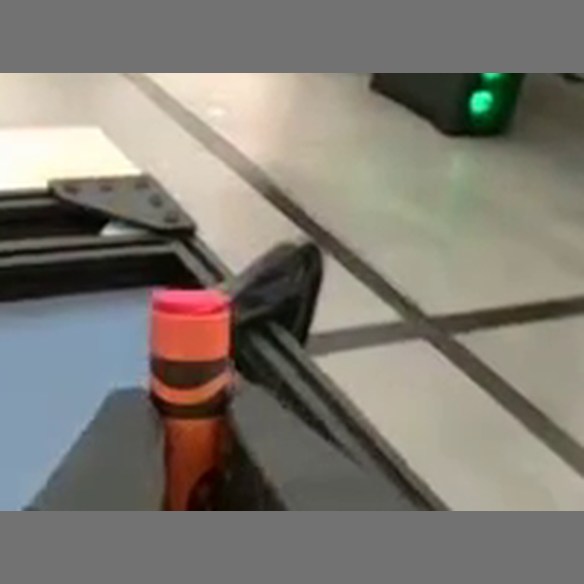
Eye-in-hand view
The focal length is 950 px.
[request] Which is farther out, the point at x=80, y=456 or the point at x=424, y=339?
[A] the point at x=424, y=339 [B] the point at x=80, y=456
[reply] A
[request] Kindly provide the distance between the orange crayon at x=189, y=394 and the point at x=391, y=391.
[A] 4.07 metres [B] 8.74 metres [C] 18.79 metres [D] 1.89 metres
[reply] D
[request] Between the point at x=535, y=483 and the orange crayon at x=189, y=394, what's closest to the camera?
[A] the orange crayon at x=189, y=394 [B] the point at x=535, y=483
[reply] A
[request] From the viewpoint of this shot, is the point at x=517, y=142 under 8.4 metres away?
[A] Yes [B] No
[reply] A
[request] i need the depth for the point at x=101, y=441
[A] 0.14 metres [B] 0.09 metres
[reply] B
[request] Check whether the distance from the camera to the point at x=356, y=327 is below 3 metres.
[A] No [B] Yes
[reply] B
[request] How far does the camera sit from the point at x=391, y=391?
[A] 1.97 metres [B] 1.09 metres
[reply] A
